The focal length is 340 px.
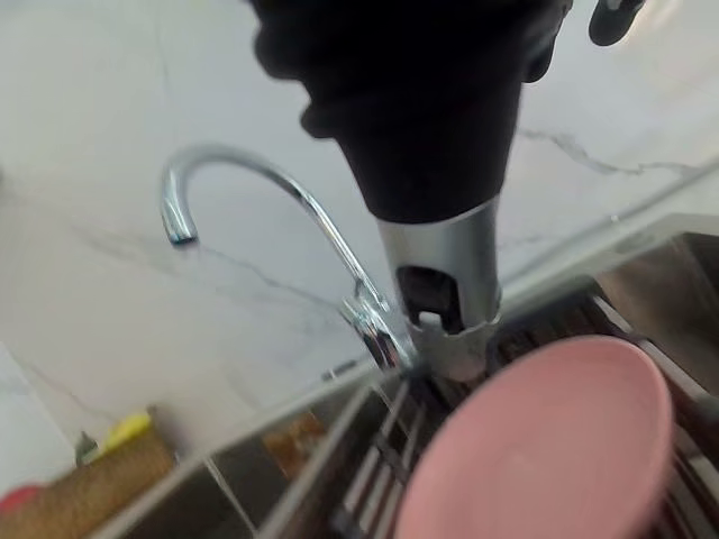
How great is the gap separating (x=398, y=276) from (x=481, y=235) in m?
0.021

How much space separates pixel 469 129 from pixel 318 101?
0.074 feet

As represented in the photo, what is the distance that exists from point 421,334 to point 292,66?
2.85 inches

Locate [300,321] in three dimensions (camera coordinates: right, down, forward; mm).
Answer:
(-79, 61, 529)

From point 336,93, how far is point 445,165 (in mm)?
20

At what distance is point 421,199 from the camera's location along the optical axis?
60mm

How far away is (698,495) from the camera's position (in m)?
0.120

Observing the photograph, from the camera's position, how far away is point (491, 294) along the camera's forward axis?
89 millimetres

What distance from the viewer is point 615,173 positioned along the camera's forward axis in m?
0.414

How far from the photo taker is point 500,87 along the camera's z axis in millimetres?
46

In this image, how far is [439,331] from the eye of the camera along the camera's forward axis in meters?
0.095

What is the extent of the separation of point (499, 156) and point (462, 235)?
0.054 feet

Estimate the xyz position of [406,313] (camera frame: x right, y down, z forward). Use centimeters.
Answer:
(1.5, 0.9, 9.4)

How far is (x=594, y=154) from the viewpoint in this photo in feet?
1.349

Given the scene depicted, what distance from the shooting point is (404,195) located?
0.199 ft

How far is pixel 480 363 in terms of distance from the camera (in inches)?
4.22

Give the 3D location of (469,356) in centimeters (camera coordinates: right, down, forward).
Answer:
(3.6, 2.2, 10.3)
